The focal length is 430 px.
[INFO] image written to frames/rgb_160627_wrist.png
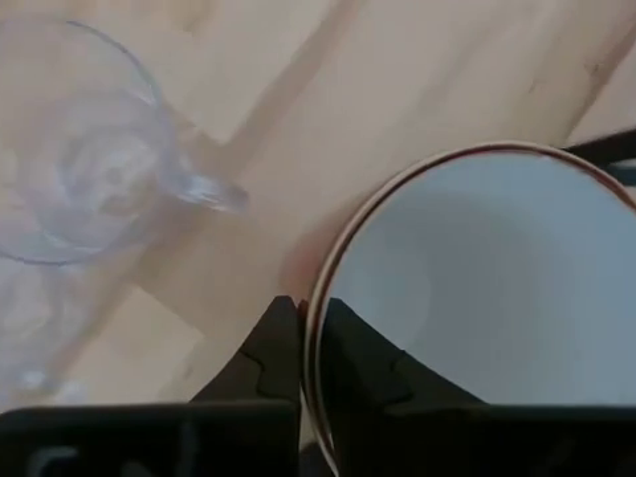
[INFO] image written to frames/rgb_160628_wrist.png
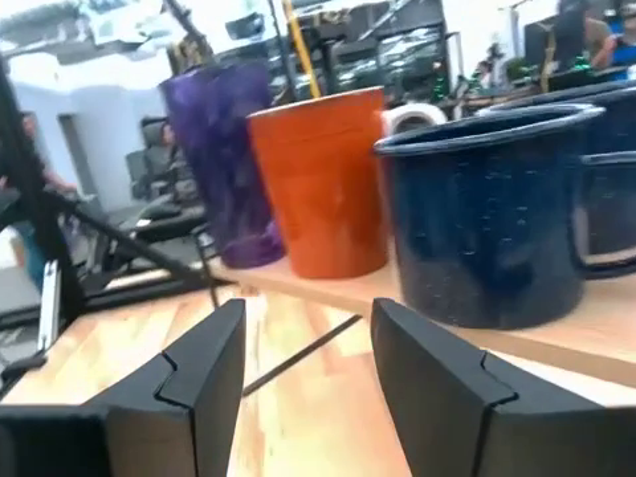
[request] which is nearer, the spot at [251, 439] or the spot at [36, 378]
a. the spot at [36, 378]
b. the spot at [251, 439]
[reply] b.
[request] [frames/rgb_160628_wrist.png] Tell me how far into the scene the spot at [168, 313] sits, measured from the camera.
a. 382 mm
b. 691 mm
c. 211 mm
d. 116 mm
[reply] b.
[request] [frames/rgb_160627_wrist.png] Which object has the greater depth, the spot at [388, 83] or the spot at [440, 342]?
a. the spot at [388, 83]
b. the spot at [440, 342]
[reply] a.
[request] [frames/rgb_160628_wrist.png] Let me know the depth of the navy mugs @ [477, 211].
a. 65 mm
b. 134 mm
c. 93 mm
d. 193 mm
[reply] d.
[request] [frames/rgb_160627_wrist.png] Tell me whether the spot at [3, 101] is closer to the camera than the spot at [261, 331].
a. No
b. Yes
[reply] a.
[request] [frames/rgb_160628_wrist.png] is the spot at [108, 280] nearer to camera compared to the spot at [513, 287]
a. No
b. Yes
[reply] a.
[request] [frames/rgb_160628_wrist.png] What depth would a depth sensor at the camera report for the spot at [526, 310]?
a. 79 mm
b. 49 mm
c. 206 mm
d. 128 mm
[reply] c.
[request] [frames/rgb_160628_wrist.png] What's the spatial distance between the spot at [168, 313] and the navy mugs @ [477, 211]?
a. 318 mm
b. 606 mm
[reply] b.
